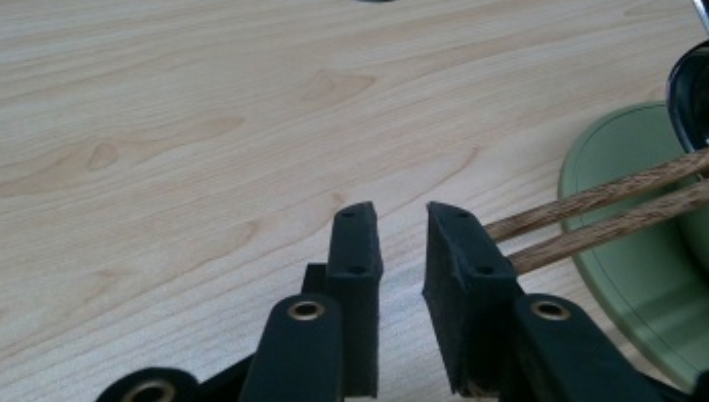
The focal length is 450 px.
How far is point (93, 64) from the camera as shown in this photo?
0.709ft

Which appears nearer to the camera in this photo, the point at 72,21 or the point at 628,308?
the point at 628,308

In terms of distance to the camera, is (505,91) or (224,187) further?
(505,91)

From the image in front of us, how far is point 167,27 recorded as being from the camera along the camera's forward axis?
24.0 centimetres

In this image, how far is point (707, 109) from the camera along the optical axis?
0.150 m

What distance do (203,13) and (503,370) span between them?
24.6 centimetres

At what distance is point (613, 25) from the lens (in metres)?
0.262

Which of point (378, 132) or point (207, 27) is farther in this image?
point (207, 27)

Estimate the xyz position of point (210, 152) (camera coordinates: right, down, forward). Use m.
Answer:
(-0.059, -0.020, 0.183)

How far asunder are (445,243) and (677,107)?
0.096 m

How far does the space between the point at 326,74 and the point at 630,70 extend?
15.9 cm

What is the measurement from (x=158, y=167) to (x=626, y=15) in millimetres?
278

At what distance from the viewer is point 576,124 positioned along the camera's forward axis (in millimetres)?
205

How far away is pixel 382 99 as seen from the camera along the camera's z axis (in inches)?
8.24

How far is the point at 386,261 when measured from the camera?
15.4 centimetres

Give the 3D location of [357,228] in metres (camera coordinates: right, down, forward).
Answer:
(0.001, 0.006, 0.094)

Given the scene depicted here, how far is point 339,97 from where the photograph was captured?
209 mm

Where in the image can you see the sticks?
[640, 191]
